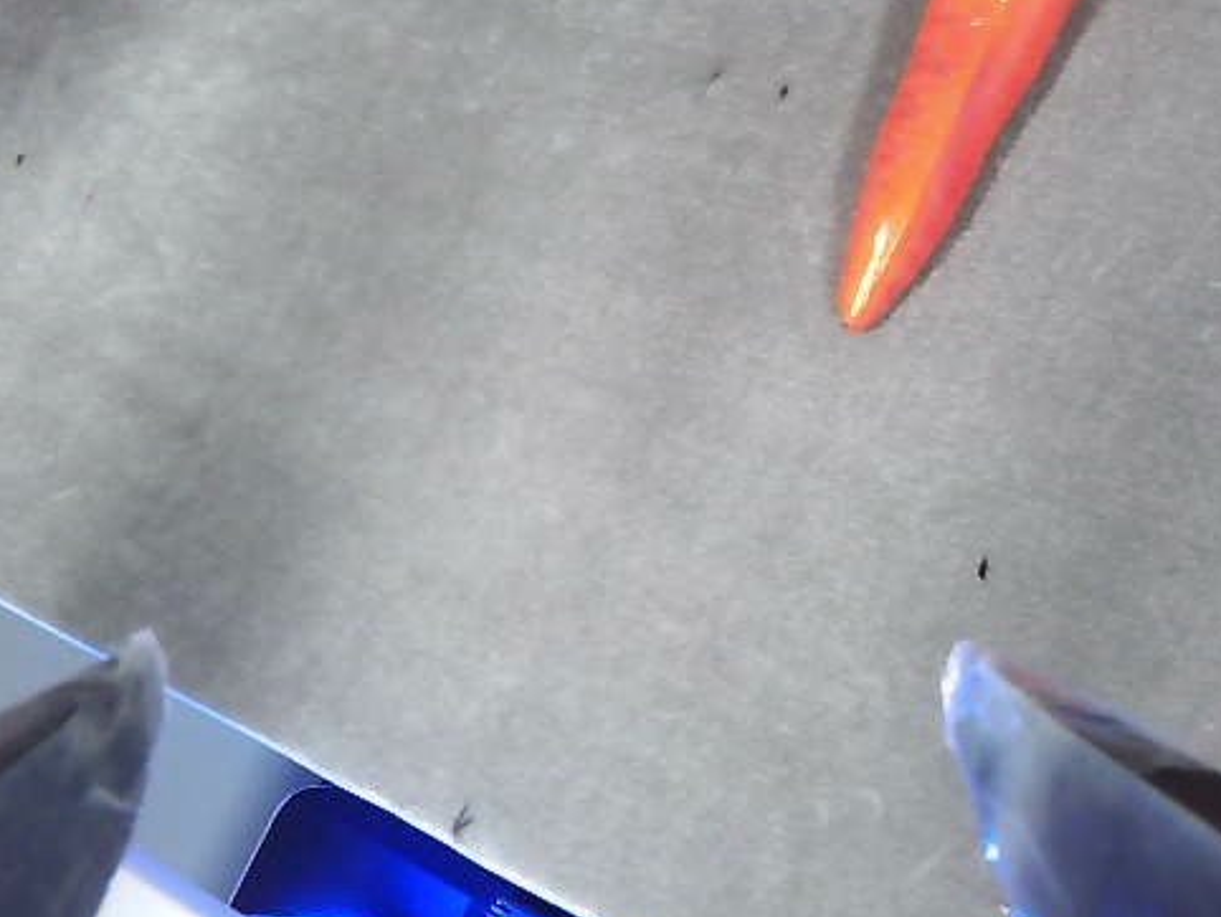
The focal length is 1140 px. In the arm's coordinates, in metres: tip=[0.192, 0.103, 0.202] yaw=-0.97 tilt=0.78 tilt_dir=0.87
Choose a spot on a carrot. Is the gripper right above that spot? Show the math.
Carrot: at (968, 82)
Spot straight below the gripper: (737, 805)
Offset right in the picture ≈ 0.078 m
Offset up in the picture ≈ 0.192 m
Picture right, in the arm's axes = (cos(yaw), sin(yaw)) = (cos(-0.97), sin(-0.97)) = (0.565, -0.825)
Picture up, in the arm's axes = (-sin(yaw), cos(yaw)) = (0.825, 0.565)
Move = offset right × picture right + offset up × picture up = 0.078 × (0.565, -0.825) + 0.192 × (0.825, 0.565) = (0.202, 0.044) m
Target = tip + move = (0.192, 0.103) + (0.202, 0.044) = (0.394, 0.147) m
Distance to move = √(0.202² + 0.044²) = 0.207 m
Lined up (within 0.02 m)? 0.207 ≥ 0.02, so no
